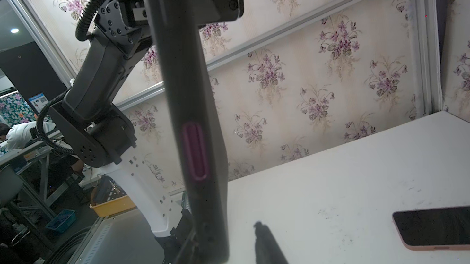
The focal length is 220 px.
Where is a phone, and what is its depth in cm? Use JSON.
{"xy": [459, 227], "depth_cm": 38.6}
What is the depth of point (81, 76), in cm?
33.9
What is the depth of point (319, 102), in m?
0.727
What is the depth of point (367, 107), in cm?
72.3
